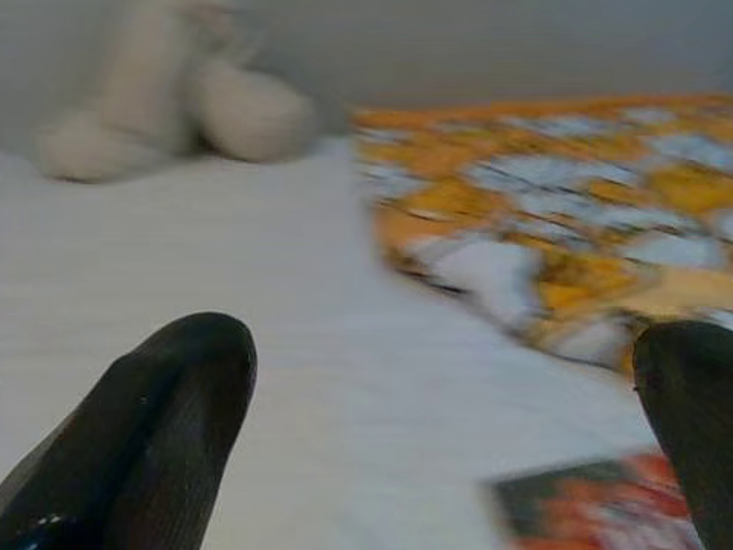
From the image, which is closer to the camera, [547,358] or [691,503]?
[691,503]

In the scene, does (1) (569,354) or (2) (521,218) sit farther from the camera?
(2) (521,218)

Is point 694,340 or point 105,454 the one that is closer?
point 105,454

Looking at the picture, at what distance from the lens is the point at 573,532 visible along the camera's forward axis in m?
0.340

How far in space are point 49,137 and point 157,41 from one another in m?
0.240

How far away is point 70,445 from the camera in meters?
0.065

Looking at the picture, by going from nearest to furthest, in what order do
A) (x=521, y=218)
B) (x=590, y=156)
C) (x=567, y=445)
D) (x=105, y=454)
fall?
(x=105, y=454) → (x=567, y=445) → (x=521, y=218) → (x=590, y=156)

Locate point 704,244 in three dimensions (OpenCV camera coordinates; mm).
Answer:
(362, -33, 639)

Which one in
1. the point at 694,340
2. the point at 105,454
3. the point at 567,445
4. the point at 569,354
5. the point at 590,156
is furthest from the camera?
the point at 590,156

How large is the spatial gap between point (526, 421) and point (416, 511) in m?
0.112

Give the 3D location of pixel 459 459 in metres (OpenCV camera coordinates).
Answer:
(0.063, 0.125, 0.413)

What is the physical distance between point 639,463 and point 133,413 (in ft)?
1.255

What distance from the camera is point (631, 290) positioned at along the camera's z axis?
1.696ft

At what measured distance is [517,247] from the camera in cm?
61.1

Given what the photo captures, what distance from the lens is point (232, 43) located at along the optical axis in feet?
3.365

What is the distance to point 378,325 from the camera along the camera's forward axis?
0.573 meters

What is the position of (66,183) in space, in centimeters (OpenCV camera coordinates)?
(-48.7, -14.9, 102.9)

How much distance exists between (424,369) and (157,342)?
433 millimetres

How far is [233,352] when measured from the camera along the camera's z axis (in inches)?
3.67

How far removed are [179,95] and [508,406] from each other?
32.05 inches

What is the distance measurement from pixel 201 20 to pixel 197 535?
103.5cm

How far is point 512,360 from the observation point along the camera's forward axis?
1.668ft

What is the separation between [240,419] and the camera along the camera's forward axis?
0.325 feet
